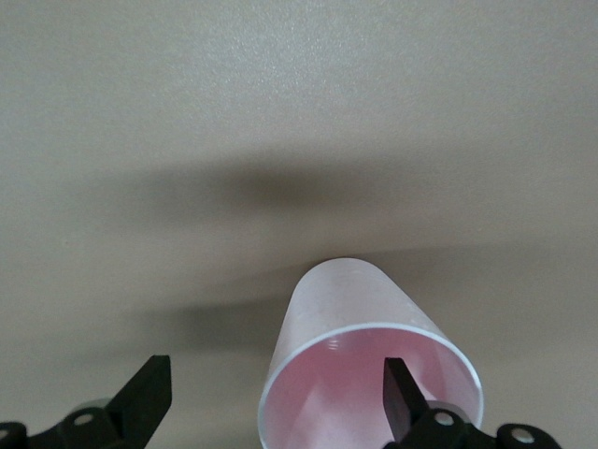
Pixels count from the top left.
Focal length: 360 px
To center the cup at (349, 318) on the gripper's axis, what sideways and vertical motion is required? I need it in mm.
Correction is 26mm to the right and 36mm up.

